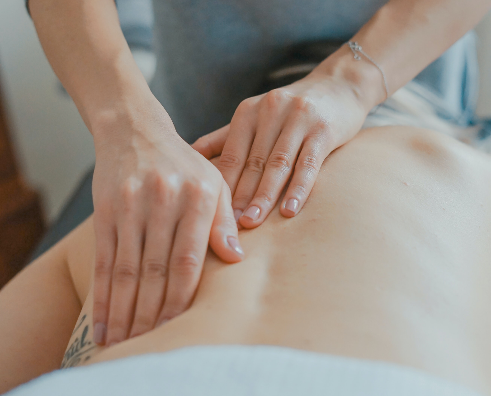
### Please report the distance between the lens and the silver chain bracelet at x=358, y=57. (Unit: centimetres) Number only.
47.5

